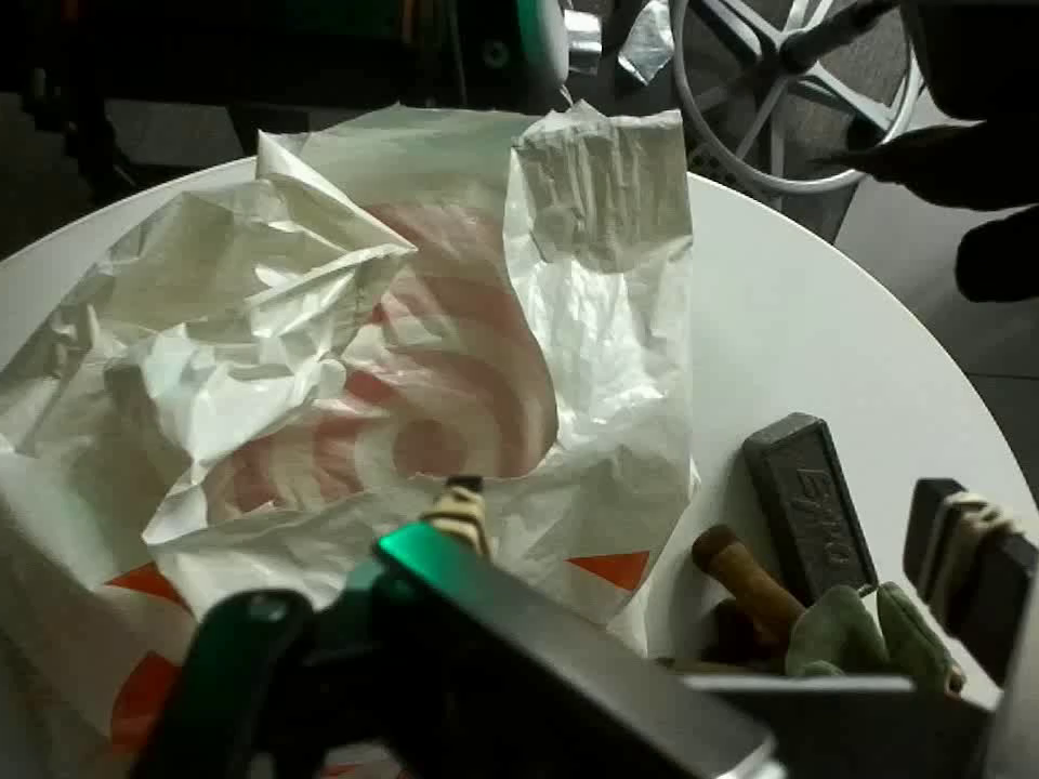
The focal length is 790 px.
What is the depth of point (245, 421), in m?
0.313
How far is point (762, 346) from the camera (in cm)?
52.0
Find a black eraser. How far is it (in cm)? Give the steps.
Location: (804, 510)
Opposite edges: (765, 520), (849, 493)
Apparent size = √((849 − 765)² + (520 − 493)²) = 88 px
Physical size ≈ 5.6 cm
Distance = focal length × physical size / apparent size = 790 × 5.6 / 88 = 50.3 cm
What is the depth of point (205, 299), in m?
0.386
